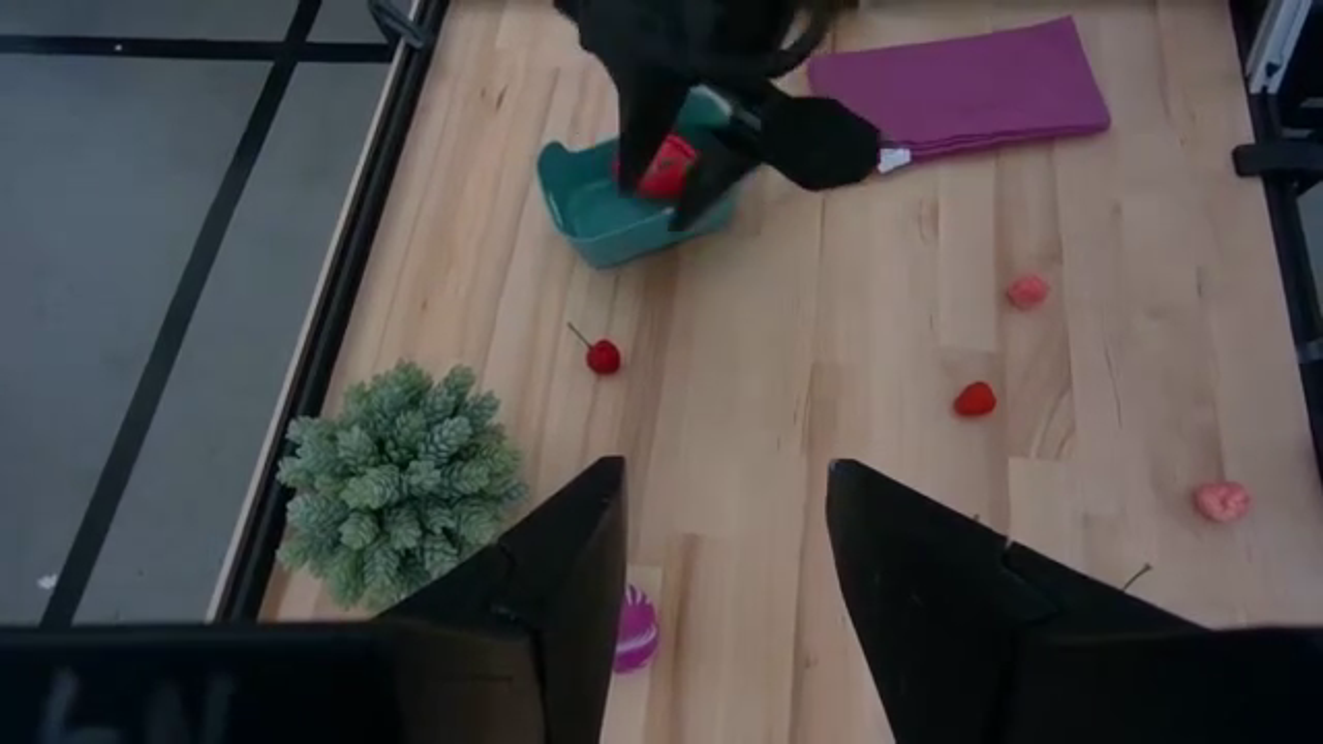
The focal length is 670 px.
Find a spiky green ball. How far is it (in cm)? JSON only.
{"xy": [402, 468], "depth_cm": 37.6}
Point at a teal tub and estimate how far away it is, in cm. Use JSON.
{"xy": [617, 240], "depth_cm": 50.3}
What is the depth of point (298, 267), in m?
1.59
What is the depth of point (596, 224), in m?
0.55
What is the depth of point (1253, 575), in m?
0.42
